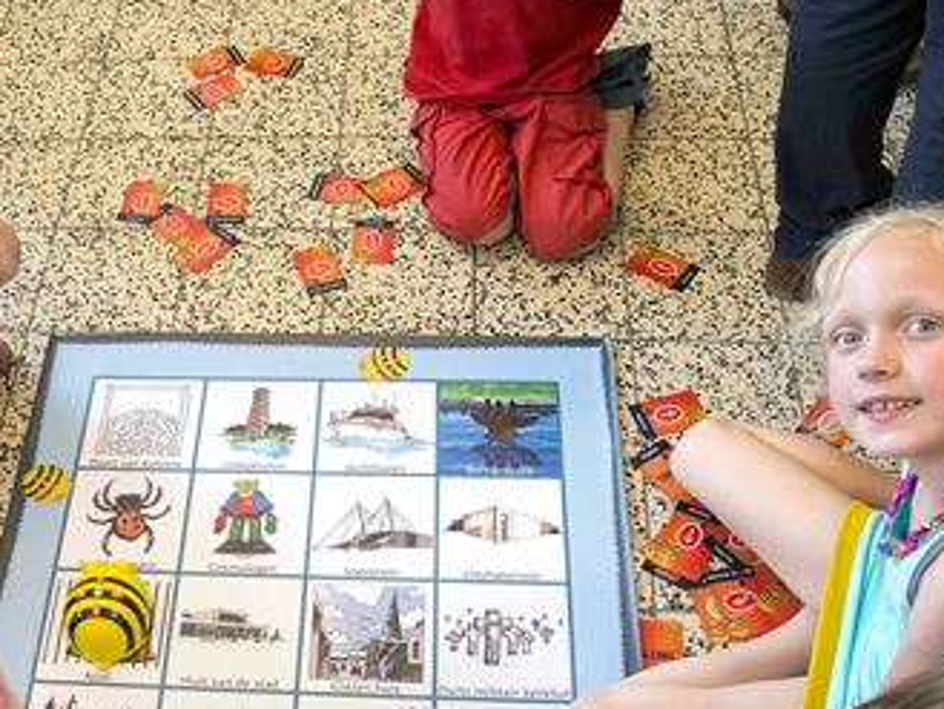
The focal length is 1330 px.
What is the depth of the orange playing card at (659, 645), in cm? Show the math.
Edges: (645, 615), (645, 669)
True size: about 6.0 cm
Apparent size = 669 - 615 = 54 px
Distance = focal length * true size / apparent size = 1330 * 6.0 / 54 = 147.8 cm
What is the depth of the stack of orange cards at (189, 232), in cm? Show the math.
Edges: (116, 217), (245, 217)
True size: about 19.2 cm
Apparent size = 245 - 116 = 129 px
Distance = focal length * true size / apparent size = 1330 * 19.2 / 129 = 198.0 cm
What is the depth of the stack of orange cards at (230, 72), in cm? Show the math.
Edges: (186, 99), (297, 53)
True size: about 19.8 cm
Apparent size = sqrt((297 - 186)^2 + (99 - 53)^2) = 120 px
Distance = focal length * true size / apparent size = 1330 * 19.8 / 120 = 219.4 cm
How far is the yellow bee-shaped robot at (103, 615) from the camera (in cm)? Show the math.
Edges: (106, 560), (106, 672)
True size: about 12.4 cm
Apparent size = 672 - 560 = 112 px
Distance = focal length * true size / apparent size = 1330 * 12.4 / 112 = 147.2 cm
